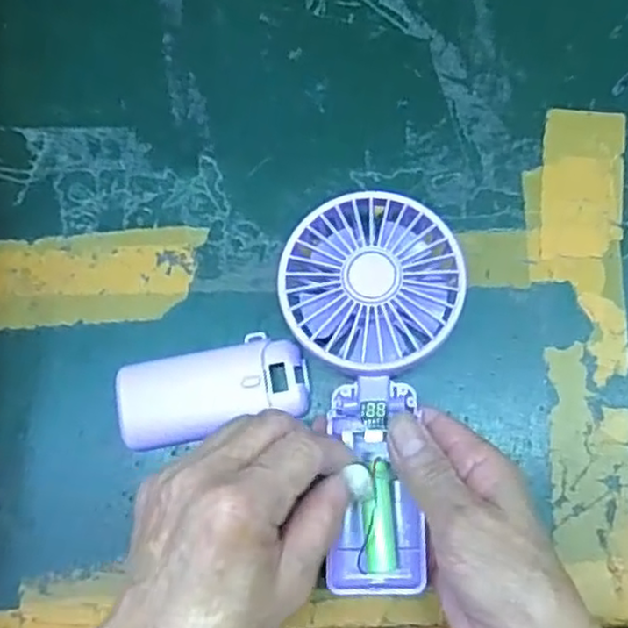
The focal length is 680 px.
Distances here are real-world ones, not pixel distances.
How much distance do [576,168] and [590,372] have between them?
11.2 centimetres

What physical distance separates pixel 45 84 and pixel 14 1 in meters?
0.06

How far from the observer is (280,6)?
40.1 centimetres

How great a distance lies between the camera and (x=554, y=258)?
35.4 centimetres

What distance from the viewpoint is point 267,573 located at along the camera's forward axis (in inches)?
9.95

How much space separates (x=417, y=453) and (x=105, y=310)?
18.3 cm

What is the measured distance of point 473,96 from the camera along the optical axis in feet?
1.24

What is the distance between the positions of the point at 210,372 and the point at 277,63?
0.18 metres

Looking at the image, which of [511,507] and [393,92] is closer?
[511,507]

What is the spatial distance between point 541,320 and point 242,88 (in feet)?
0.69

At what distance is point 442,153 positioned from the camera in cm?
37.4

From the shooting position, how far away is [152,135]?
39.1cm

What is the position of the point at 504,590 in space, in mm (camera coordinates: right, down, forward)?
(73, 105, 253)

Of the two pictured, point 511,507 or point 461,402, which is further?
point 461,402

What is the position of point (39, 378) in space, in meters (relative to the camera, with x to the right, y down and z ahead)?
(-0.140, 0.033, 0.371)

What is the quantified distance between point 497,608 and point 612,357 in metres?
0.15

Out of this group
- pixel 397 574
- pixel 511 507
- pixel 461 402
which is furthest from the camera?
pixel 461 402

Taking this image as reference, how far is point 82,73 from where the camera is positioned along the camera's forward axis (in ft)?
1.32

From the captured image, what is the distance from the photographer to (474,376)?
1.131ft

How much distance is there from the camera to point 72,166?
39.2cm

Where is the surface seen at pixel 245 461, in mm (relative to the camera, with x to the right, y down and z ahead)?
(-25, 56, 265)

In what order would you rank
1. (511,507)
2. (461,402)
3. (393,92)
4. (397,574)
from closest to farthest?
(511,507) → (397,574) → (461,402) → (393,92)

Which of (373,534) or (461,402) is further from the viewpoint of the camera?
(461,402)
